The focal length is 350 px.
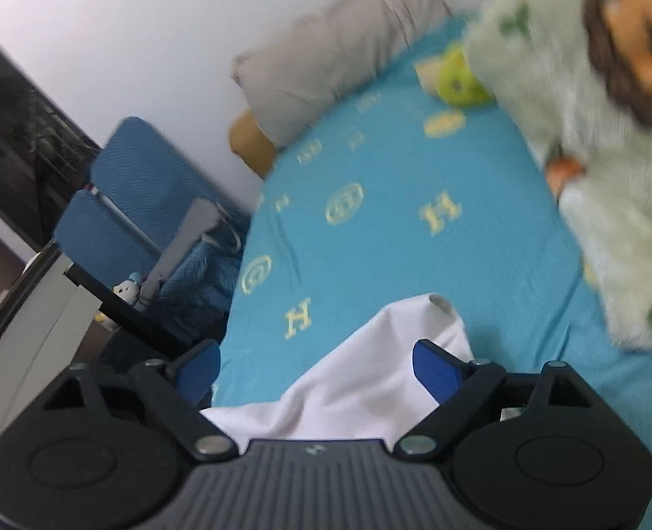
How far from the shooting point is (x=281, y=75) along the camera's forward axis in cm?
90.5

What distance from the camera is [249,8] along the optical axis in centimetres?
91.6

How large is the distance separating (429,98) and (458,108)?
0.112 metres

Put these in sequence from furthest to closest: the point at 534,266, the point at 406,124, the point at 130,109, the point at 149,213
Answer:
the point at 149,213, the point at 130,109, the point at 406,124, the point at 534,266

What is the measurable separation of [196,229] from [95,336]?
1068 mm

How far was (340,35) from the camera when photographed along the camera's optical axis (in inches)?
32.38

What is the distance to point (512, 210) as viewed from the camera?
288mm

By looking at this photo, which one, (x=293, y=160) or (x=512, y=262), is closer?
(x=512, y=262)

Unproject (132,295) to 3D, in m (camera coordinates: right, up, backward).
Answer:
(-0.761, -0.123, -1.227)

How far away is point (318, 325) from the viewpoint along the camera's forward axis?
1.252 ft

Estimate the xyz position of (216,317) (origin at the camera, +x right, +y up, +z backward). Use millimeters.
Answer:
(-364, -176, -1115)

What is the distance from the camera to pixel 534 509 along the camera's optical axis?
3.6 cm

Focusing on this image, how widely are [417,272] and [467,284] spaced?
0.199 ft

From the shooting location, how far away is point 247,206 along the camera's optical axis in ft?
4.414

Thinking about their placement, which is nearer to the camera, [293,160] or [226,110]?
[293,160]

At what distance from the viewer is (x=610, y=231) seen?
16.7 centimetres

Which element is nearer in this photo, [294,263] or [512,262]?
[512,262]

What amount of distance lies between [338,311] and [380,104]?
0.560m

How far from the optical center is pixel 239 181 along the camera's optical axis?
128.5 cm

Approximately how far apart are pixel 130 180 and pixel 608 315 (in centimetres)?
143.9

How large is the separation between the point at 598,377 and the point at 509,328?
0.078m

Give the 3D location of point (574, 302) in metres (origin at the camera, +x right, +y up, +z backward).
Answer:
(0.168, -0.025, -0.191)

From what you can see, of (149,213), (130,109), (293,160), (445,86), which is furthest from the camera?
(149,213)
